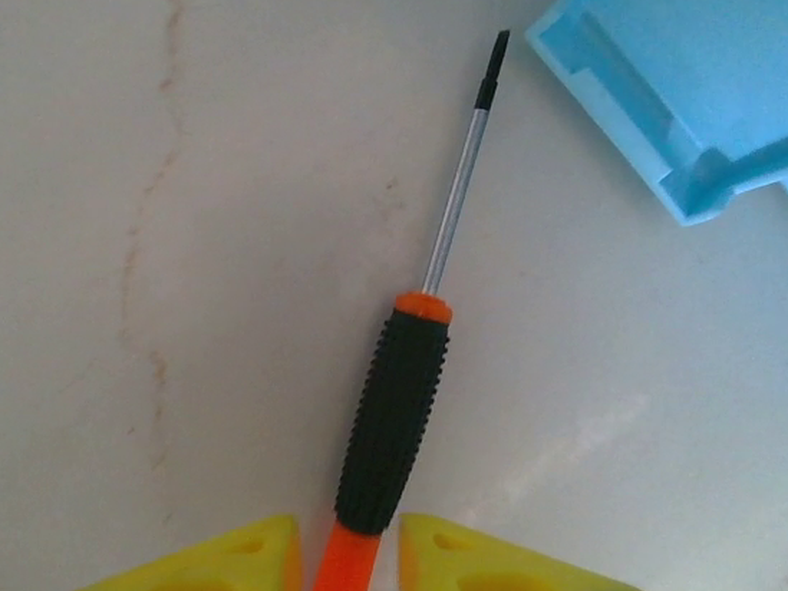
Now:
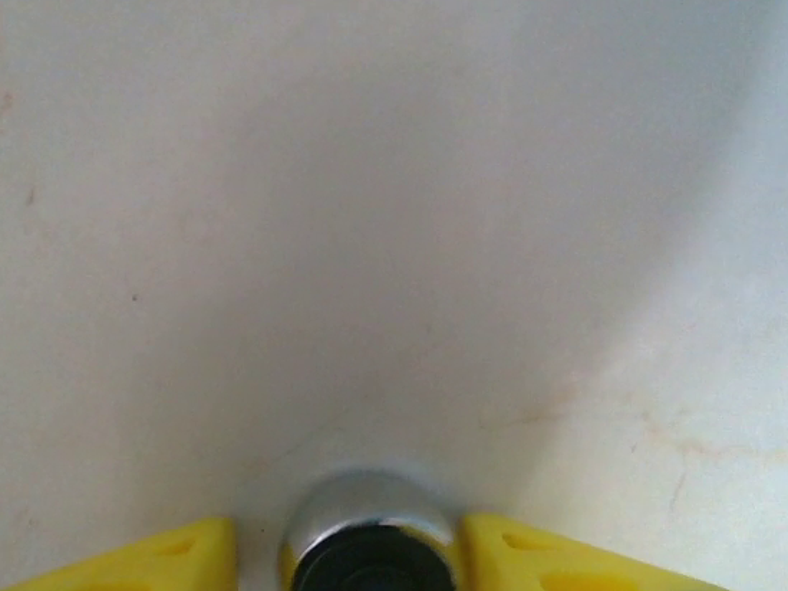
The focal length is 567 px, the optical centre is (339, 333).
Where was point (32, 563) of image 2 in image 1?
out of view
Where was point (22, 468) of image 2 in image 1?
out of view
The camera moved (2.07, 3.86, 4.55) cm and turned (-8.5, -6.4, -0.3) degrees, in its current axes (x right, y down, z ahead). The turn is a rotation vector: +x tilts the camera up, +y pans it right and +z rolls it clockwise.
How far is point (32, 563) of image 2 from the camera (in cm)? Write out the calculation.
Same point in image 1: out of view, so can't triangulate
Depth by eye ~ 9.3 cm
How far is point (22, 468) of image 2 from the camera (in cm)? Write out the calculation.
Same point in image 1: out of view, so can't triangulate
Depth by eye ~ 8.8 cm
